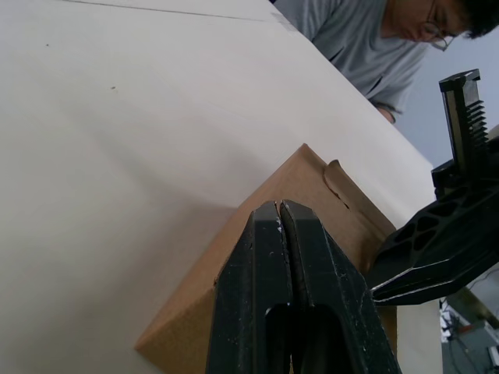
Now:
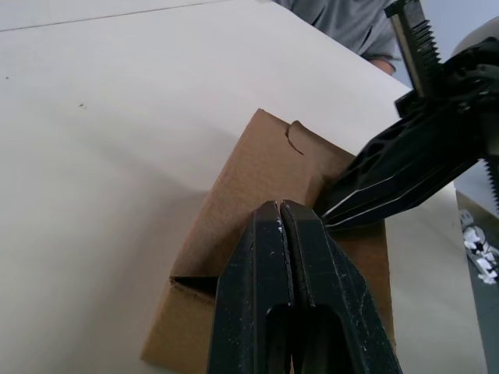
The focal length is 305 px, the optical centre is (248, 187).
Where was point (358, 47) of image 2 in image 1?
[366, 92]
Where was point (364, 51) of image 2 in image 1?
[370, 97]
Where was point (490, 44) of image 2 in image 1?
out of view
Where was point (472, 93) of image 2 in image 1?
out of view
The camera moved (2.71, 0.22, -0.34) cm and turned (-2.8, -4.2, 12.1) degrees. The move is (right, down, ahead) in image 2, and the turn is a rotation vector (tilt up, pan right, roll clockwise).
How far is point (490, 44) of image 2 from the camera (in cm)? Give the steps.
In image 1: out of view, so can't triangulate
Depth by eye ≈ 12.1 cm
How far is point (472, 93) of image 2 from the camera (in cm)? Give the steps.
In image 1: out of view, so can't triangulate
Depth by eye ≈ 12.0 cm
